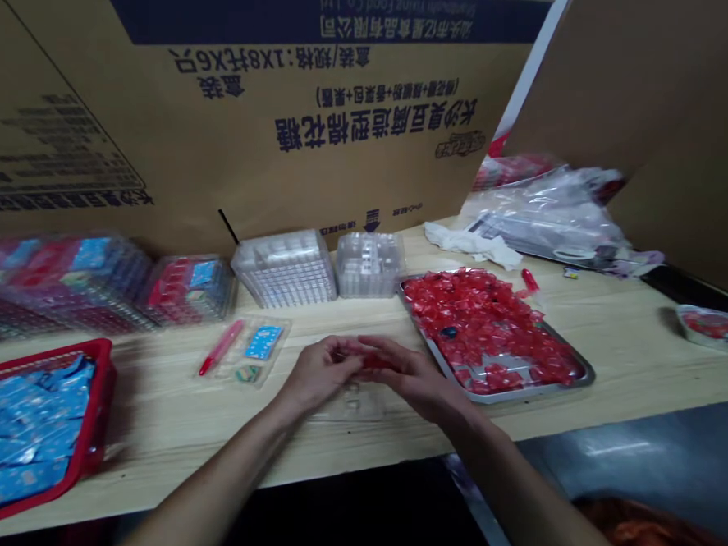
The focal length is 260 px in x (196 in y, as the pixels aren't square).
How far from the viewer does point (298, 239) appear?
0.447m

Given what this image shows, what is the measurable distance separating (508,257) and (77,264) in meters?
0.763

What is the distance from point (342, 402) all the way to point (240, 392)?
0.146 meters

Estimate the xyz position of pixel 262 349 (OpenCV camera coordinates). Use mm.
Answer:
(-163, 161, 395)

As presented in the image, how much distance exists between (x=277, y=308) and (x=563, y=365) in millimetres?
467

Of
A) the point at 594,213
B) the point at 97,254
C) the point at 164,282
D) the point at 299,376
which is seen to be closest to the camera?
the point at 299,376

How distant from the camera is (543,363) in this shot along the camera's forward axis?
0.388 metres

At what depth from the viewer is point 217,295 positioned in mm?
433

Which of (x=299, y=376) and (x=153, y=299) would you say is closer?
(x=299, y=376)

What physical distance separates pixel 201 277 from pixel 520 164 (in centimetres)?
109.0

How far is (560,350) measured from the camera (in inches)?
15.92

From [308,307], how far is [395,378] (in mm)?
259

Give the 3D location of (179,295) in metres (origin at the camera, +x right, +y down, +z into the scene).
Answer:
(-0.303, 0.050, 0.402)

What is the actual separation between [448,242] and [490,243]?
89 millimetres

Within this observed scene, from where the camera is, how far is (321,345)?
309mm

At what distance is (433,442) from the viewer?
0.302 meters

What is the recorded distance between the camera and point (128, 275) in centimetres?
38.4

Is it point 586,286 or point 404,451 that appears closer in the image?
point 404,451

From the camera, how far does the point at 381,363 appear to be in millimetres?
332

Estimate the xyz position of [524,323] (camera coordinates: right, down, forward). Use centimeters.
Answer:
(26.6, 11.3, 45.3)

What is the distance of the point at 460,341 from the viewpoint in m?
0.417

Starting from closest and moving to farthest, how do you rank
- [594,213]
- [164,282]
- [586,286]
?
[164,282]
[586,286]
[594,213]

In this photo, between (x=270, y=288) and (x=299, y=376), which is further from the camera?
(x=270, y=288)
